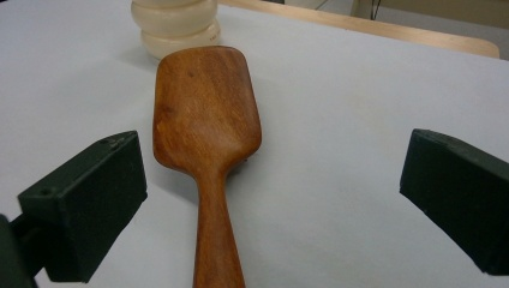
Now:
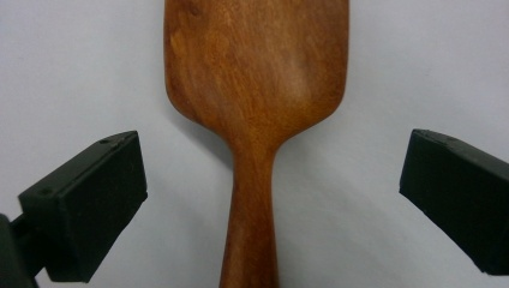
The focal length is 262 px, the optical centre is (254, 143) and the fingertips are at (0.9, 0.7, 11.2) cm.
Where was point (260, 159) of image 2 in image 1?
[214, 177]
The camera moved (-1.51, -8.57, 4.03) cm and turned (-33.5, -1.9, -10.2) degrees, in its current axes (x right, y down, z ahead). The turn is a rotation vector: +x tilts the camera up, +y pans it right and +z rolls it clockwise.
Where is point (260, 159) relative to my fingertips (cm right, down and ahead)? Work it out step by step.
In image 1: (214, 177)
Lens distortion: small
Without the rotation = (214, 177) rotated by (33.5, 1.9, 10.2) degrees = (228, 8)
Disparity in y = 8 - 159 = -151 px
Pixels from centre = 8 - 143 = -135 px
Depth = (focal length × move down - pixels from centre × move ahead) / disparity = (262 × (-8.57) - (-135) × 4.03) / (-151) = (-2245.34 - (-544.05)) / (-151) = -1701.29 / (-151) = 11.3 cm
Right of the camera = (x - centre x) × depth / focal length = (260 - 254) × 11.3 / 262 = 0.3 cm
Down from the camera = (y - centre y) × depth / focal length = (159 - 143) × 11.3 / 262 = 0.7 cm
From the fingertips = (right, down, depth) - fingertips = (0.3, 0.7, 11.3) - (0.9, 0.7, 11.2) = (-0.6, 0.0, 0.1) cm
If I closed now, would that point be between the fingertips? yes
